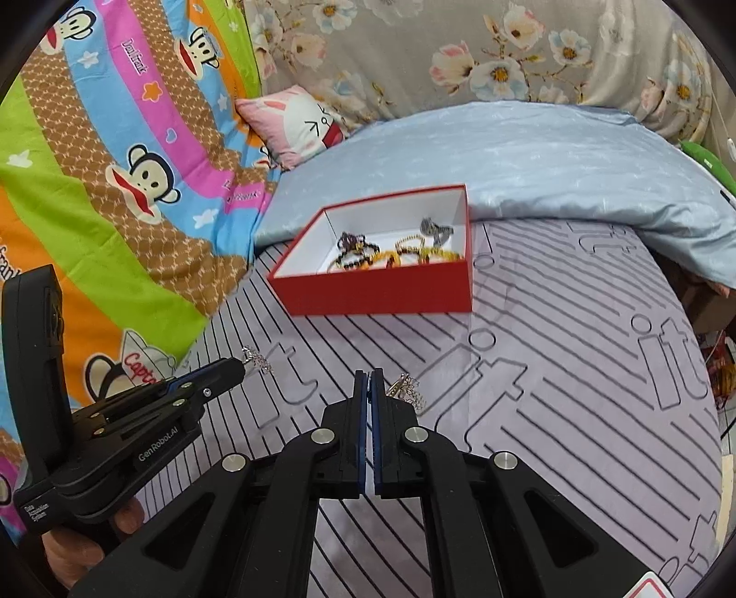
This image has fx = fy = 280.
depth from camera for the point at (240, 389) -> Approximately 29.5cm.
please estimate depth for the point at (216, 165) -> Approximately 63.6cm.
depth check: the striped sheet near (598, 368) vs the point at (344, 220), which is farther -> The point at (344, 220).
